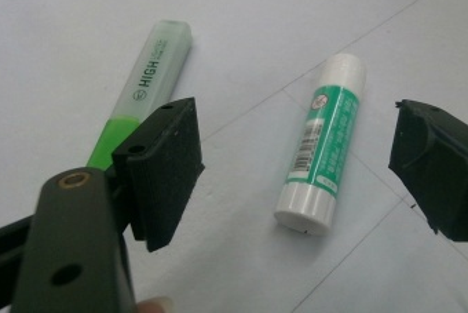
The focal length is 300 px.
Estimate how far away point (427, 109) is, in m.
0.097
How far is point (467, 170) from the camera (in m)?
0.074
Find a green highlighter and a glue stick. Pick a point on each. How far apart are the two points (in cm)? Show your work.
Green highlighter: pixel (149, 86), depth ~ 16.2 cm
Glue stick: pixel (306, 206), depth ~ 12.2 cm
Gap in the image plane ~ 10.0 cm
Depth gap = 16.2 - 12.2 = 4.0 cm
Distance = sqrt(gap in the image plane**2 + depth gap**2) = sqrt(10.0**2 + 4.0**2) = 10.8 cm
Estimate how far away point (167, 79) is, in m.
0.170
